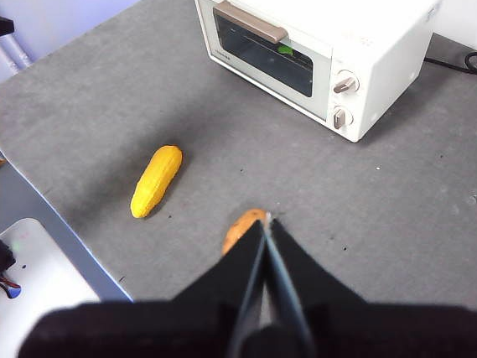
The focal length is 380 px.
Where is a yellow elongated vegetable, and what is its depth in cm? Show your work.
Location: (158, 180)
Endpoints: (134, 217), (175, 146)
Size in pixels = √((175 − 134)² + (217 − 146)²) = 82 px
Physical size ≈ 13.2 cm
Distance = focal length × physical size ÷ size in pixels = 380 × 13.2 ÷ 82 = 61.2 cm
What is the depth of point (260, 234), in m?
0.12
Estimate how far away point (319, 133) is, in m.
0.68
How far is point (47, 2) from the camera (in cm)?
137.0
